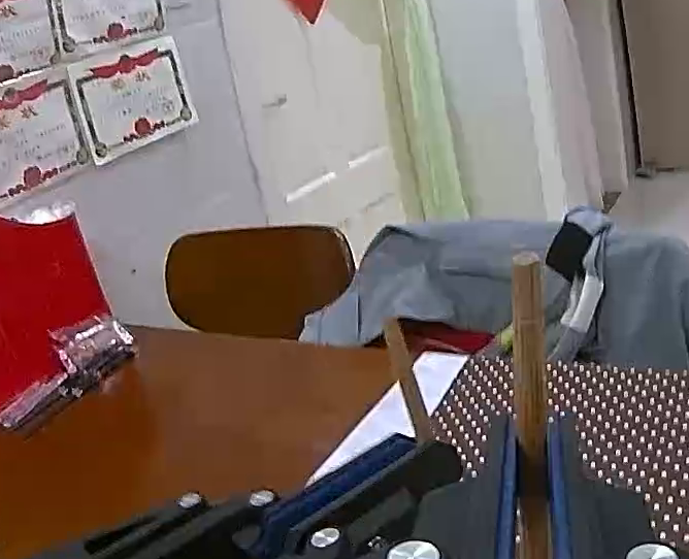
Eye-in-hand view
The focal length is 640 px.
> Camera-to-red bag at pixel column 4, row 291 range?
Close to 0.84 m.
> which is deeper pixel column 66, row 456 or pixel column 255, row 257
Pixel column 255, row 257 lies farther out.
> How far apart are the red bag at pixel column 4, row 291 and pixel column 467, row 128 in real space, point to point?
Roughly 1.97 m in a straight line.
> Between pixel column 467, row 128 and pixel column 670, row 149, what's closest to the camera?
Looks like pixel column 467, row 128.
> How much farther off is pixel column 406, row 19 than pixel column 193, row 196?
0.77 m farther.
